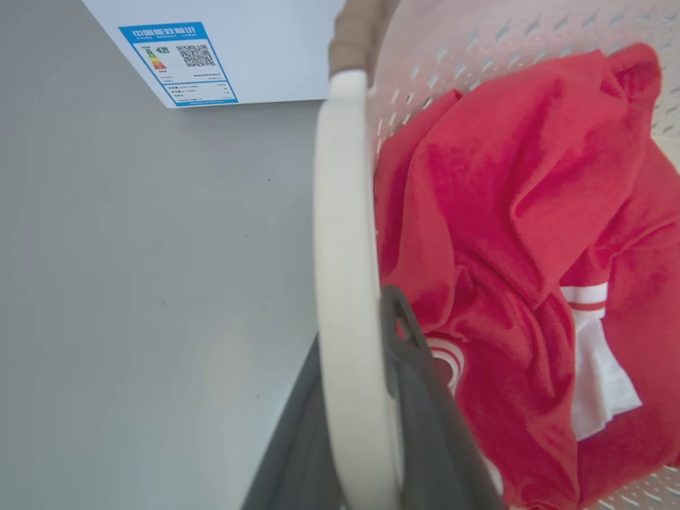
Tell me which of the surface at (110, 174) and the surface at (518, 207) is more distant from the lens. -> surface at (110, 174)
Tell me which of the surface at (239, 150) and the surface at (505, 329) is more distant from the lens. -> surface at (239, 150)
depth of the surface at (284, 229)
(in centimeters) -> 21.5
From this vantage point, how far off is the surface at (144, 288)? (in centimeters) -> 21.8
